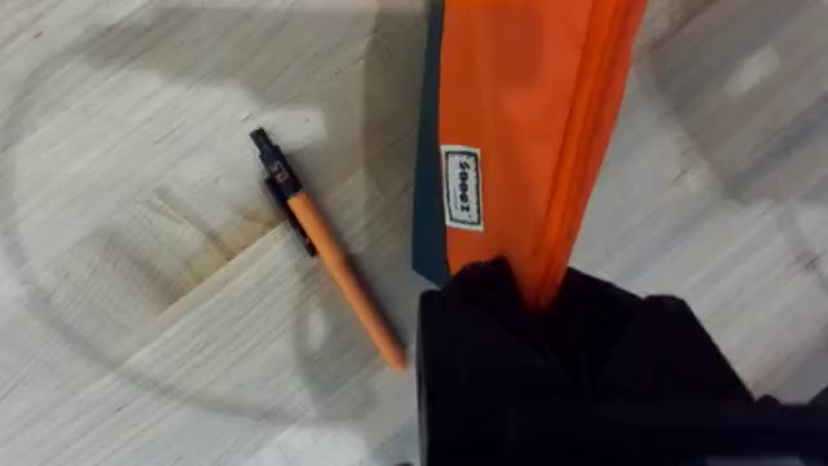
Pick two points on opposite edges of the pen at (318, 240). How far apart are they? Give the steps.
Actual size ≈ 14.3 cm
Endpoints: (252, 133), (399, 369)
Size in the image = sqrt((399 - 252)^2 + (369 - 133)^2) = 278 px
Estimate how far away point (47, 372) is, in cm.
21.7
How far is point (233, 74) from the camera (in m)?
0.21
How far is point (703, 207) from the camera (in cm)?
29.5
